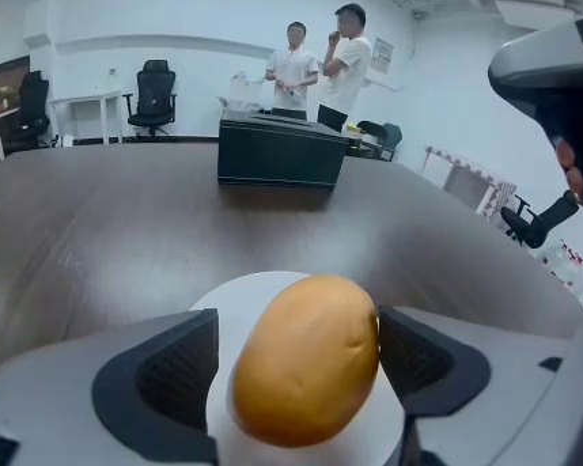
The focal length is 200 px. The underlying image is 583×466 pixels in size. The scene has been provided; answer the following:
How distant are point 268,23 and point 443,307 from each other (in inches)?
145.68

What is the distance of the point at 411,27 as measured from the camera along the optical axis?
2.497 m

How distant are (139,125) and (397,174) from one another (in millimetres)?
2843

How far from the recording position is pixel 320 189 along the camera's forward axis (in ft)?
1.170

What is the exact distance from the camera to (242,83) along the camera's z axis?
197.3 centimetres

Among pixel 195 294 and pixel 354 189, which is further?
pixel 354 189

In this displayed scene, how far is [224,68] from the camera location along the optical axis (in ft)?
7.885

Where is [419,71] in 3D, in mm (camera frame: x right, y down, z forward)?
(2525, -3116, 2869)

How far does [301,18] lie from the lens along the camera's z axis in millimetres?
2142

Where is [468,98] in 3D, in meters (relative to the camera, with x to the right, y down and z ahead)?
(2.948, -2.143, 2.287)

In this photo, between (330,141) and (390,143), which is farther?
(390,143)

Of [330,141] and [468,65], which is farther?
[468,65]

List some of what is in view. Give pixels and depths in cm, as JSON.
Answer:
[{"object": "food", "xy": [309, 359], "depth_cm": 9.4}]

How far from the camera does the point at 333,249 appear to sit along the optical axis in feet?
0.785

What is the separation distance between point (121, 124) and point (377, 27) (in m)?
4.657

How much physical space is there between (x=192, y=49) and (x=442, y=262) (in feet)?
11.688

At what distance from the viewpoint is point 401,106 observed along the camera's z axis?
11.360ft

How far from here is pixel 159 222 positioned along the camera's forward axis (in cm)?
21.9
